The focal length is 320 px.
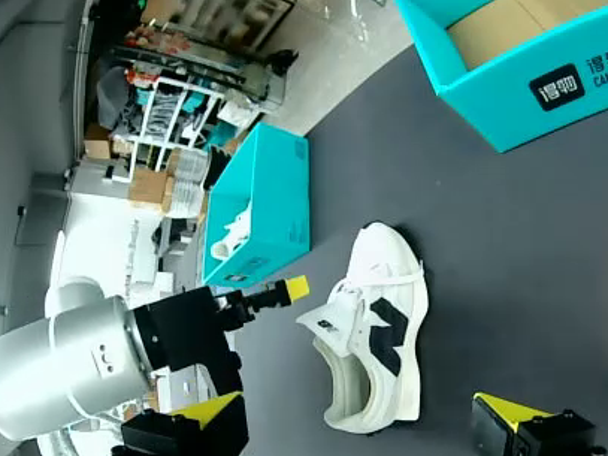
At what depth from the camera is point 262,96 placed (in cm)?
314.3

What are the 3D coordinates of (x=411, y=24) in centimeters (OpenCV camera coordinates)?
(11.9, -26.8, 32.5)

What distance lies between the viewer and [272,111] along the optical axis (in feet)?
10.966

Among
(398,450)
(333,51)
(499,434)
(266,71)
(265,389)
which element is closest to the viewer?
(499,434)

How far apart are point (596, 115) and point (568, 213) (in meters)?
0.130

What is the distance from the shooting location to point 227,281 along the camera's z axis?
0.841m

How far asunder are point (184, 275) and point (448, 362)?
1904 mm

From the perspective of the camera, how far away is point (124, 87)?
2767 millimetres

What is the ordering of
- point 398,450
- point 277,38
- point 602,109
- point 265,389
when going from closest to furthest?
point 602,109 → point 398,450 → point 265,389 → point 277,38

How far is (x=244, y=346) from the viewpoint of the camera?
2.925 feet

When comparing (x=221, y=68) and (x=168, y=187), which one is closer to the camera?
(x=168, y=187)

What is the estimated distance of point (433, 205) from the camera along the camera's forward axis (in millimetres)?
409

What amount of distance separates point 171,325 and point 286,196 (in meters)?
0.452

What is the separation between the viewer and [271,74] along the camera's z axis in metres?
3.306

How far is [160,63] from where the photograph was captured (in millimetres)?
2699

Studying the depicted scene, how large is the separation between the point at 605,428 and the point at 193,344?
0.410 meters

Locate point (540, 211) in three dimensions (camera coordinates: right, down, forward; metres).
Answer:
(0.255, -0.030, 0.275)

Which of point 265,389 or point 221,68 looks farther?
point 221,68

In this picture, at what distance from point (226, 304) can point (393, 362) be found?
0.218 meters

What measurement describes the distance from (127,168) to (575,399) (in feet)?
18.382

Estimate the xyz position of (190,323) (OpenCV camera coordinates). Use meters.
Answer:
(-0.104, 0.080, 0.260)

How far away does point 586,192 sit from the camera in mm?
229

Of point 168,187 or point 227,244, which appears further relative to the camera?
point 168,187
